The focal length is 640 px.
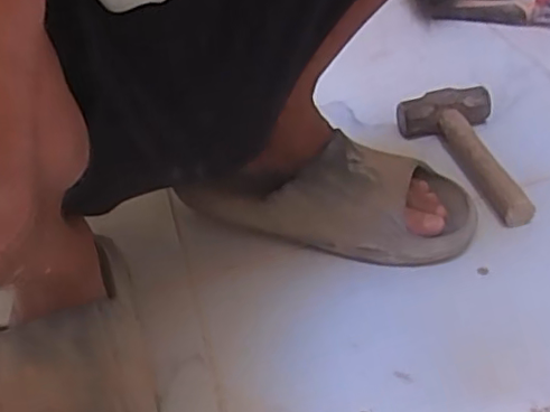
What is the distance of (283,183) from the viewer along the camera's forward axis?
1.983 ft

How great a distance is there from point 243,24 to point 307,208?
0.686 ft

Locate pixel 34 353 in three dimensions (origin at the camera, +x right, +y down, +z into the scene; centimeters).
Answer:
(-17.2, 10.7, 45.3)

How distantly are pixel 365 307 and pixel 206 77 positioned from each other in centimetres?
24.1

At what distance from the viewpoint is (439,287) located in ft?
1.853

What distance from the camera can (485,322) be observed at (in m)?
0.521

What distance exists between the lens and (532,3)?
3.105ft

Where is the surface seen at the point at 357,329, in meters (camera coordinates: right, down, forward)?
(0.072, 0.108, 0.543)

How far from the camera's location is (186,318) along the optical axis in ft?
1.879

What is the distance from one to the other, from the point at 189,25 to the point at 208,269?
0.860 ft

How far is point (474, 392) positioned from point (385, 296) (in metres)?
0.126

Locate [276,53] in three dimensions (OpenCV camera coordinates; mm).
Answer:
(2, -100, 450)

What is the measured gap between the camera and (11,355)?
46.3 cm

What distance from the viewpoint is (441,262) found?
0.590 metres

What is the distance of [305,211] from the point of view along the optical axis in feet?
1.969

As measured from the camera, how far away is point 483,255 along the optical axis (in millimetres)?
586
